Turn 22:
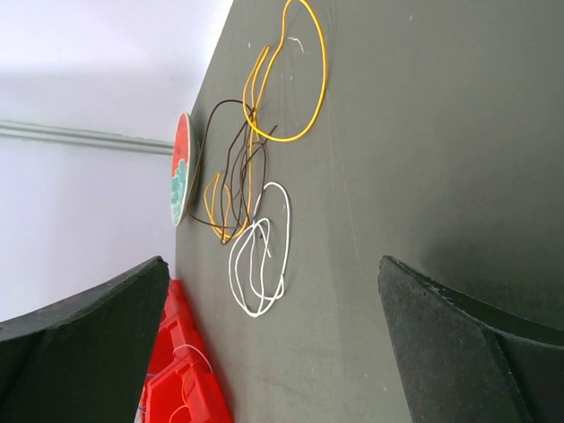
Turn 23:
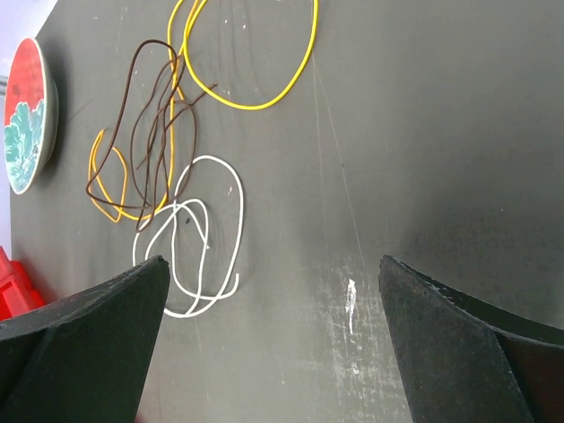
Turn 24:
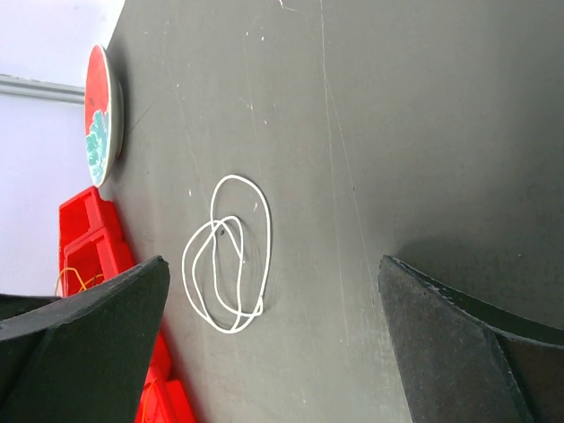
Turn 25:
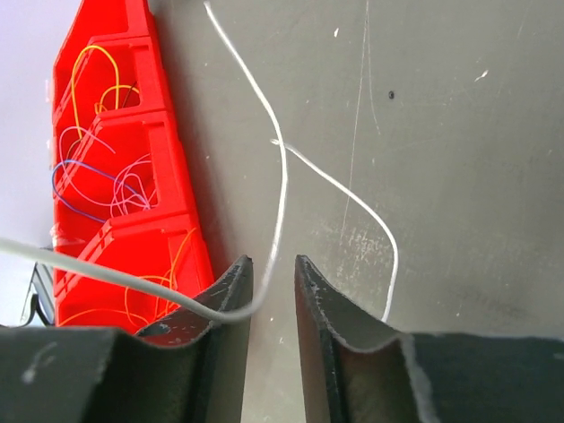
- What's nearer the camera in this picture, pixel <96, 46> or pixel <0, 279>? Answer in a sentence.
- In this photo, of pixel <96, 46> and pixel <0, 279>, the one closer to the camera is pixel <96, 46>.
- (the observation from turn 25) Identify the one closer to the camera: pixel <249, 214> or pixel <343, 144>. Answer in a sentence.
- From the camera's viewpoint, the closer of pixel <249, 214> and pixel <343, 144> is pixel <343, 144>.
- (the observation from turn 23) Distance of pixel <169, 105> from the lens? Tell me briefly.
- The camera sees pixel <169, 105> at a depth of 287 millimeters.
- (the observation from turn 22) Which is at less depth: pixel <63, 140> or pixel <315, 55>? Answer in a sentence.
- For pixel <63, 140> versus pixel <315, 55>, closer to the camera is pixel <315, 55>.
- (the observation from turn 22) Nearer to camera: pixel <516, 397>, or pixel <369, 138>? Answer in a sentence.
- Of pixel <516, 397> and pixel <369, 138>, the camera is closer to pixel <516, 397>.
